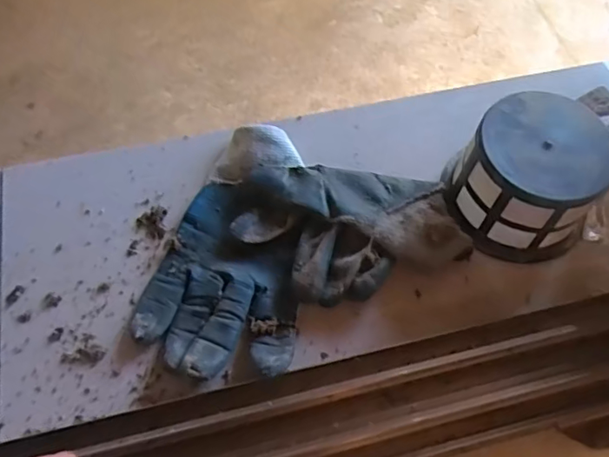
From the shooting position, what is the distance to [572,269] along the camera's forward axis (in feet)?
1.295

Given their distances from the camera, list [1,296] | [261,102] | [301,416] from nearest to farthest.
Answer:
[301,416], [1,296], [261,102]

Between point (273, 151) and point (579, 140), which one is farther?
point (273, 151)

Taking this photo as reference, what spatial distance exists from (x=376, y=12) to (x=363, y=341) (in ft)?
5.934

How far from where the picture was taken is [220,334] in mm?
357

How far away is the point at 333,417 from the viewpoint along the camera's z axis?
33.4 centimetres

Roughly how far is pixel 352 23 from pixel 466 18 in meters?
0.411

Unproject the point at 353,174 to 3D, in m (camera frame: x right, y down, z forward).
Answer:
(0.037, -0.041, 0.415)

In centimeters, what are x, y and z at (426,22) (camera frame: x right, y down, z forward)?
(43.4, -73.0, 193.2)

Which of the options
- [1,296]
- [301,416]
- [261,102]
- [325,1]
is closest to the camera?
[301,416]

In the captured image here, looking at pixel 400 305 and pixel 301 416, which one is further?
pixel 400 305

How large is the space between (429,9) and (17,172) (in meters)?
1.833

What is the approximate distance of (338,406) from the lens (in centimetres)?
33.7

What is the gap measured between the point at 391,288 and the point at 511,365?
93mm

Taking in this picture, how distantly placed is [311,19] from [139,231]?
167.6 cm

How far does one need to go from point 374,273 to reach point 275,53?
5.085ft

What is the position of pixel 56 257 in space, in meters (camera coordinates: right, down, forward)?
(-0.176, 0.021, 0.394)

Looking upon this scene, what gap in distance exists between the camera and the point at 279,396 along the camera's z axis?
1.092 ft

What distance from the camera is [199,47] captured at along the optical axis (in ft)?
6.042

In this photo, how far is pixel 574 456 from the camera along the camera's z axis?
3.922 ft

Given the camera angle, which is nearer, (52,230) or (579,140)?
(579,140)

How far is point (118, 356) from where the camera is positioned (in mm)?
359

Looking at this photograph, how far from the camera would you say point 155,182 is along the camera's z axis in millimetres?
430
